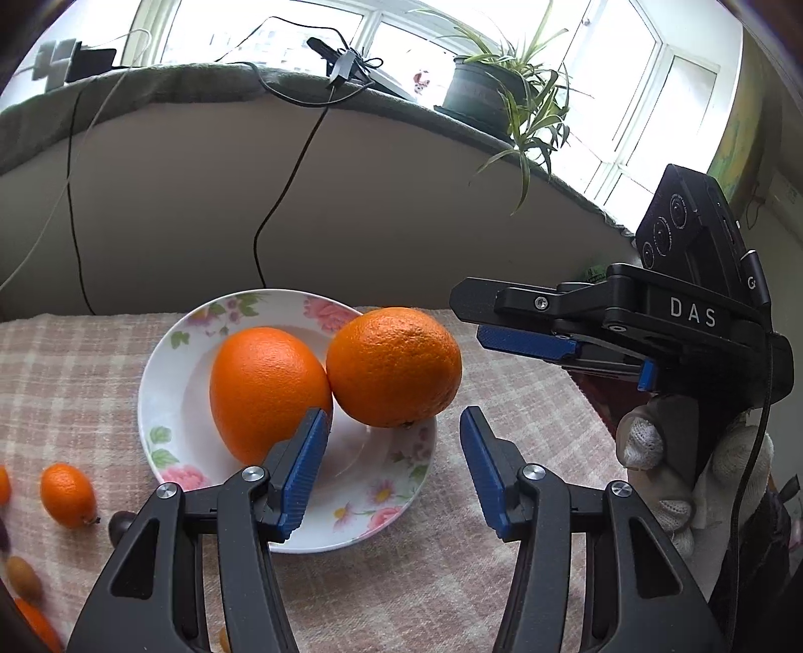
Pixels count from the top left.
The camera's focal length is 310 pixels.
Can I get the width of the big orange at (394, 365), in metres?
about 0.065 metres
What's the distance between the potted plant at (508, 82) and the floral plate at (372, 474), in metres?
about 0.493 metres
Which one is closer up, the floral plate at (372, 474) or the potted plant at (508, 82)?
the floral plate
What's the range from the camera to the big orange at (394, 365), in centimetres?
about 13.5 centimetres
